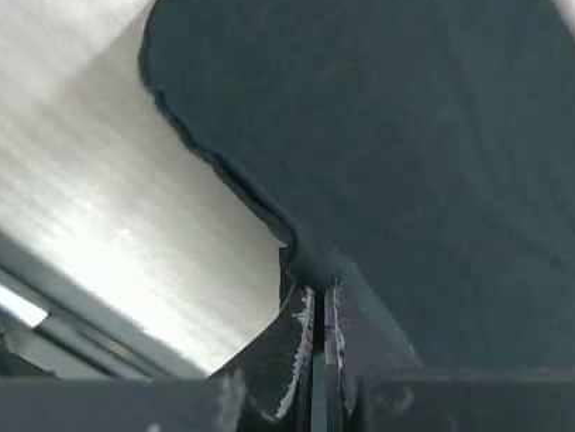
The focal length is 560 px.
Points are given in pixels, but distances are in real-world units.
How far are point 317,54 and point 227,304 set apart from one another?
0.557ft

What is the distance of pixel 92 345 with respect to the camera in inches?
12.79

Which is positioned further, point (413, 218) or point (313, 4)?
point (413, 218)

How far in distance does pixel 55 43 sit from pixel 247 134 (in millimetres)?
113

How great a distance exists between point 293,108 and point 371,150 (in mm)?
69

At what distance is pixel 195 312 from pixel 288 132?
128 millimetres

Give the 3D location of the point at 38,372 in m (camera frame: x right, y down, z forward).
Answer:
(-0.094, 0.059, 0.217)

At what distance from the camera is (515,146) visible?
458mm

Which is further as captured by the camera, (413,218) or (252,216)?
(413,218)

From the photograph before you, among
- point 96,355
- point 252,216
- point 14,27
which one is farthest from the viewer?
point 252,216

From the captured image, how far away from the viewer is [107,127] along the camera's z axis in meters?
0.304

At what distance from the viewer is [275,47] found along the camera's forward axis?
1.110ft

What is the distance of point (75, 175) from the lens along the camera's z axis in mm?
302

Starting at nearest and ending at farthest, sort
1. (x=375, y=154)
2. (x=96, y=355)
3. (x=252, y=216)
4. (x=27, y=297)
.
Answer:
(x=27, y=297)
(x=96, y=355)
(x=252, y=216)
(x=375, y=154)

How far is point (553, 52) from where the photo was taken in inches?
18.00

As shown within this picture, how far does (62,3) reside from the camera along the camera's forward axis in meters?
0.281

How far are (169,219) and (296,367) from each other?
10.01 inches

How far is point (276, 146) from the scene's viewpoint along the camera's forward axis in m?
0.352

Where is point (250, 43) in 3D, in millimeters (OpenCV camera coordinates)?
(-22, -102, 330)

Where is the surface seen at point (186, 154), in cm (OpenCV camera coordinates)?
(-5.8, -3.5, 32.7)

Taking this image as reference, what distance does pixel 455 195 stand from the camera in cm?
43.6

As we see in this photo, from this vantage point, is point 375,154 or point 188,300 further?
point 375,154

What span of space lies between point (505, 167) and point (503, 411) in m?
0.463
